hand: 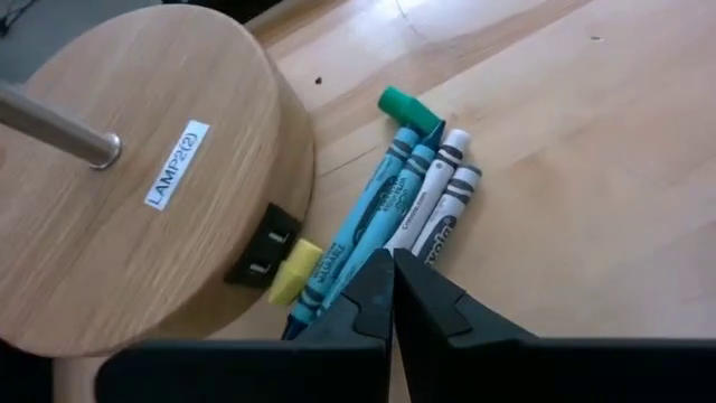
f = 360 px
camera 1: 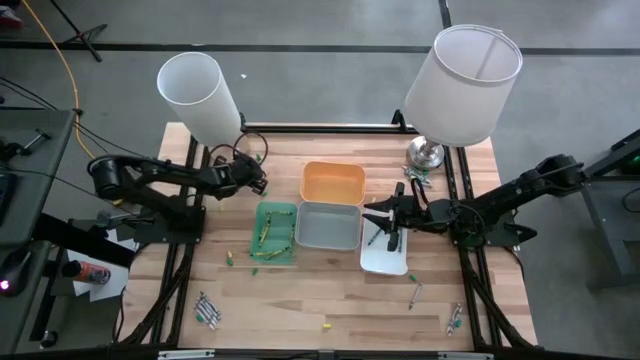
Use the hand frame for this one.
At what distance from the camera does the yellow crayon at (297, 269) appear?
12.2 centimeters
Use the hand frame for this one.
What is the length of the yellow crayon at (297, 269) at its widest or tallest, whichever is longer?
2.4 centimeters
